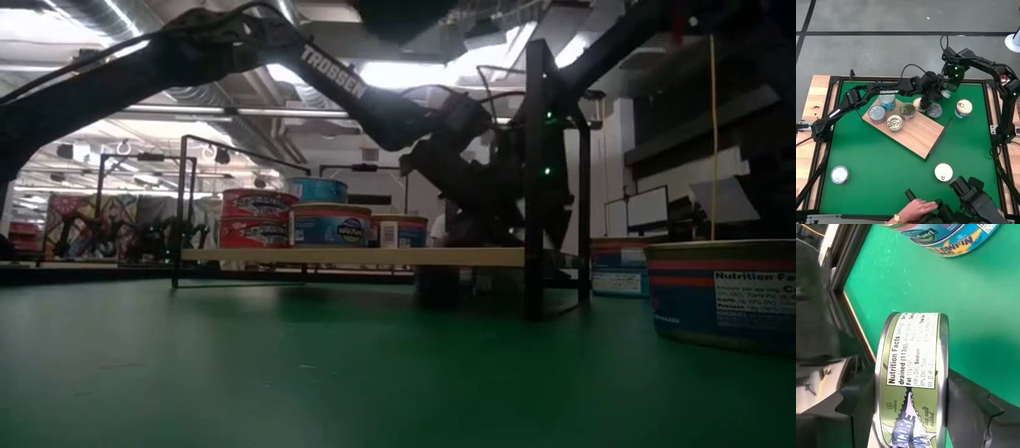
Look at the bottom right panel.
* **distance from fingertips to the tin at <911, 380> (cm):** 2.2
